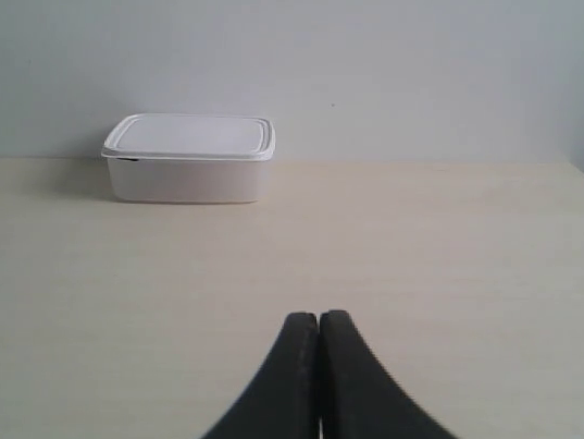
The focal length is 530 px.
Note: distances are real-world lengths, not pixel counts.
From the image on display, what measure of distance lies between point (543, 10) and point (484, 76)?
3.81 inches

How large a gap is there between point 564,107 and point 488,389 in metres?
0.467

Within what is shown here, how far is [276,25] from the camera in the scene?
2.073 ft

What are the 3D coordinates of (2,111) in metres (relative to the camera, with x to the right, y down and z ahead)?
(-0.361, -0.135, 0.685)

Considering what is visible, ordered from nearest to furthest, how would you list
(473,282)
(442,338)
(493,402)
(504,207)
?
(493,402) → (442,338) → (473,282) → (504,207)

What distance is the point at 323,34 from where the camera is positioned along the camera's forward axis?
63.8cm

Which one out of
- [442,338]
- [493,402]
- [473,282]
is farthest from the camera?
[473,282]

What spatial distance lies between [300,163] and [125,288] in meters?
0.324

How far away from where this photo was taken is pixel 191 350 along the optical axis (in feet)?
1.328

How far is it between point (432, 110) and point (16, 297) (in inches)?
20.26

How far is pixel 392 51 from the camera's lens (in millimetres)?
649

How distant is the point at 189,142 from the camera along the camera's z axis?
1.991ft

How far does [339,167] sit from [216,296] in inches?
12.36

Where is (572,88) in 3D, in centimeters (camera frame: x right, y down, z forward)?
(35.9, -16.7, 67.5)

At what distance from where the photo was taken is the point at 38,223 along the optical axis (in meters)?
0.562

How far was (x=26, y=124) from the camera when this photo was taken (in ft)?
2.279

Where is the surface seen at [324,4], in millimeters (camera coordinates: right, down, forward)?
(38, -250, 619)

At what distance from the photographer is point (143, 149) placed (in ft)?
1.911

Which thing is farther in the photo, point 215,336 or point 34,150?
point 34,150

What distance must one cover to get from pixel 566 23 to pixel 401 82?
0.203 metres

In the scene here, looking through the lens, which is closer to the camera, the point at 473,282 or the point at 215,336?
the point at 215,336

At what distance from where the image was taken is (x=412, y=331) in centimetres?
42.4

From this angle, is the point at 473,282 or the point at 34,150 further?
the point at 34,150
